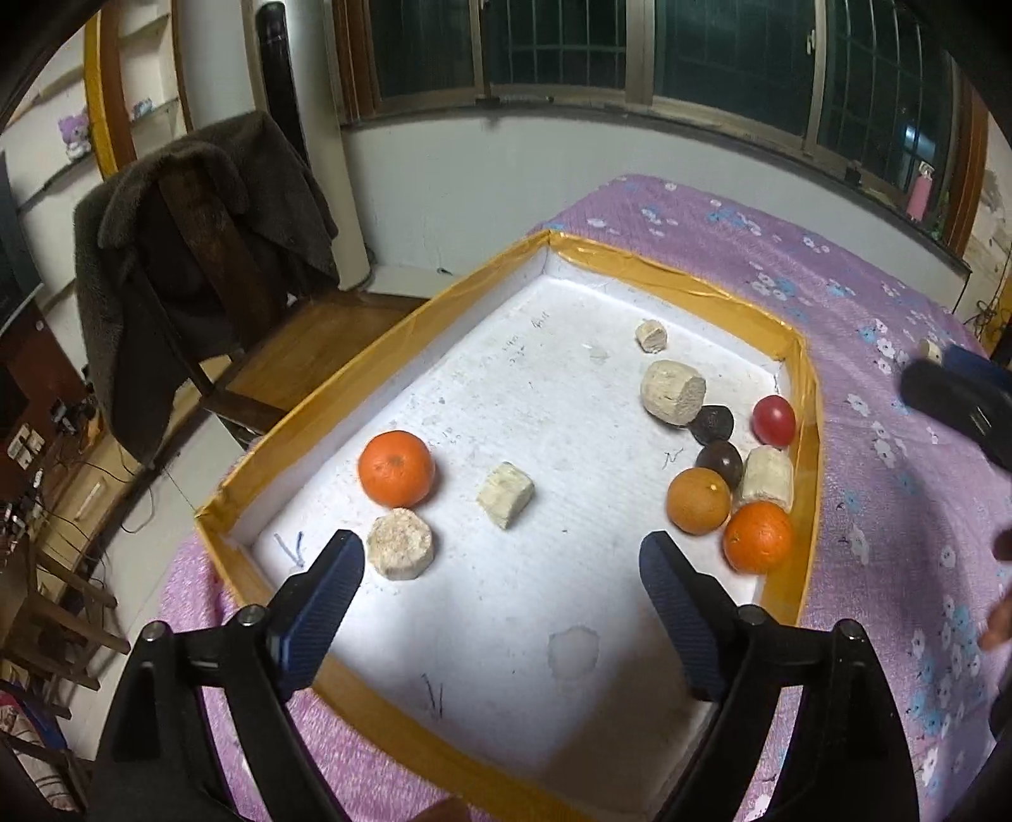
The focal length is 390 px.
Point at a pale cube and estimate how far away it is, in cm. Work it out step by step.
Pixel: (505, 494)
Edge pixels: (486, 515), (523, 471)
Size in the image = sqrt((523 - 486)**2 + (515 - 471)**2) = 57 px
Physical size ~ 2.5 cm
Depth = focal length * physical size / size in the image = 390 * 2.5 / 57 = 17.1 cm
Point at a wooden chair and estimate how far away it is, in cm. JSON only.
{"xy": [208, 253], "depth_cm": 53.1}
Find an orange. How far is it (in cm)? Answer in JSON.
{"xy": [396, 468], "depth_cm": 15.5}
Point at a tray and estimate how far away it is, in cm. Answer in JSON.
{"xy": [669, 277], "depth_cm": 25.0}
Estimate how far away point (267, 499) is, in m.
0.156
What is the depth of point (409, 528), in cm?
15.0
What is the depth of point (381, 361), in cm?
19.0
